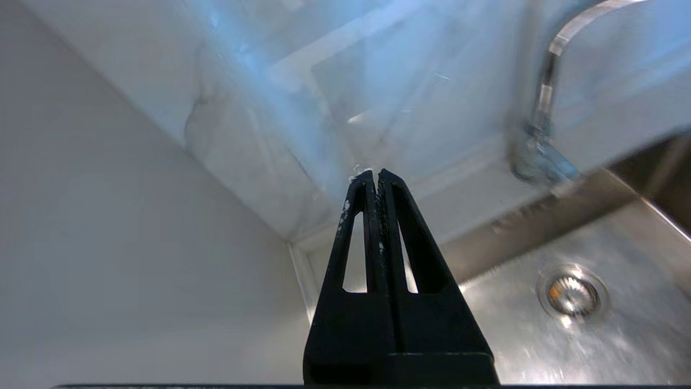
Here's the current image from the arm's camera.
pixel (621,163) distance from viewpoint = 56.5 cm.
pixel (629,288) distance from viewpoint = 64.1 cm.
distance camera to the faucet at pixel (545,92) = 44.1 cm.
